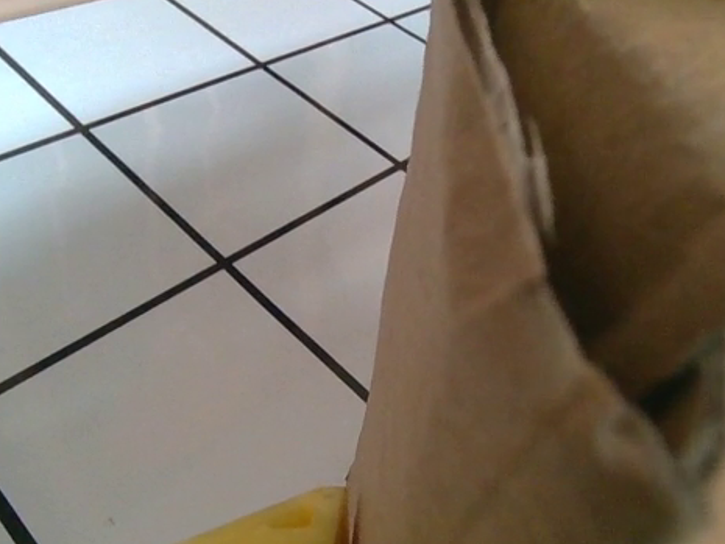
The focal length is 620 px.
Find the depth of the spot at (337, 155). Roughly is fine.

~11 inches

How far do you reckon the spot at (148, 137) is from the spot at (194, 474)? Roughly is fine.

~6 inches

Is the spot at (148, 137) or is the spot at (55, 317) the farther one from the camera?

the spot at (148, 137)

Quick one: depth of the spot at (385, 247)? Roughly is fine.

~10 inches

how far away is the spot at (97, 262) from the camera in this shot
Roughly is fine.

~9 inches

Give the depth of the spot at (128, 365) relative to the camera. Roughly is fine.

~8 inches

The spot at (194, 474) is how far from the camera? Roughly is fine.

~7 inches

